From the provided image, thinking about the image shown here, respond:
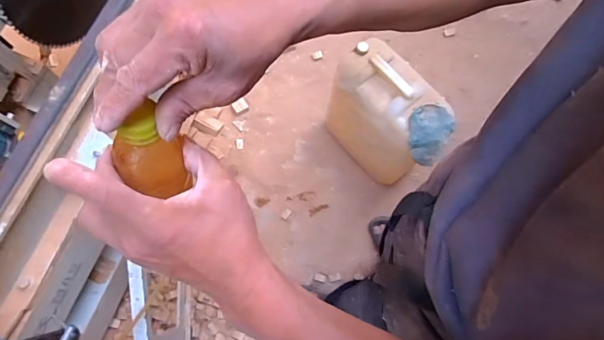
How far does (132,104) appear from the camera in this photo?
0.254 m

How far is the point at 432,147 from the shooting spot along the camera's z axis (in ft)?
3.552

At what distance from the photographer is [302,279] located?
1.410 metres

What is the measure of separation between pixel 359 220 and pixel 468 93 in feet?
2.093

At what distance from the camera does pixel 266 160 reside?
61.12 inches

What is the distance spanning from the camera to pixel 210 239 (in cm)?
29.0

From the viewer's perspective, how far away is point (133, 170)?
0.321 meters

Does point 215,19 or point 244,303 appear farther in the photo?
point 244,303

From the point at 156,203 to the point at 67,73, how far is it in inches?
27.09

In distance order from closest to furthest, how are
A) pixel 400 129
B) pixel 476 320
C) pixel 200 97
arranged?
1. pixel 200 97
2. pixel 476 320
3. pixel 400 129

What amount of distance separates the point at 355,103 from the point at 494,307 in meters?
0.914

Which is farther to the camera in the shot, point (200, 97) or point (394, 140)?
point (394, 140)

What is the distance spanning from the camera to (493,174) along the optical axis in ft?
1.089

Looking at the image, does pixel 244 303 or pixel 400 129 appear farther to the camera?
pixel 400 129

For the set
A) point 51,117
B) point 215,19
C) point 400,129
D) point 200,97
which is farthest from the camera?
point 400,129

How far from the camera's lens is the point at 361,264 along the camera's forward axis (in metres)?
1.447

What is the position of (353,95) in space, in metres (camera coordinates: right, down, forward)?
(0.144, -0.209, 1.154)

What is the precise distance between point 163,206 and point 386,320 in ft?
1.405

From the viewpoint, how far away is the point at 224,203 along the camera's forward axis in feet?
0.992

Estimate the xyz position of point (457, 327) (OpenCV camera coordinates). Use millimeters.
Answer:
(133, 135, 356)

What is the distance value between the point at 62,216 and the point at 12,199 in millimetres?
148

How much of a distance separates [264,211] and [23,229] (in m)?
0.785

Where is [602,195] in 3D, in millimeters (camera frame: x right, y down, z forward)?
(153, 13, 212)
